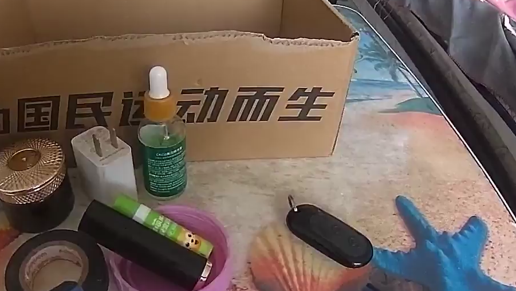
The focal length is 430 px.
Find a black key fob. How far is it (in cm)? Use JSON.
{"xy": [308, 222], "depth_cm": 28.6}
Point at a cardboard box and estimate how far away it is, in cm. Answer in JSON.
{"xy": [60, 54], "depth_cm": 26.4}
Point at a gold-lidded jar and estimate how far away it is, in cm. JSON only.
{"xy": [28, 175], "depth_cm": 26.5}
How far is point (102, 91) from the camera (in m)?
0.29
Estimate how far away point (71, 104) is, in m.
0.29
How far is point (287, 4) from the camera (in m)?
0.44
